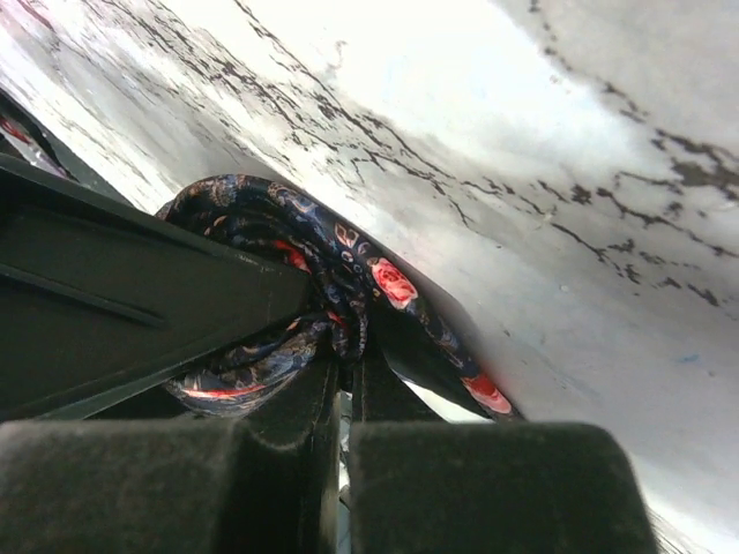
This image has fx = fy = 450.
Q1. In three-dimensional space, how far apart are the spot at (166, 127) and the spot at (102, 381) (cm)?
A1. ~8.5 centimetres

Q2. The spot at (553, 402) — depth (cm)?
A2. ~10.3 centimetres

Q3. What depth would a depth sensor at the camera report for the spot at (150, 368) (cm)?
A3. ~10.5 centimetres

Q4. Which is nearer to us in this shot, the spot at (301, 391) or the spot at (166, 127)?
A4. The spot at (301, 391)

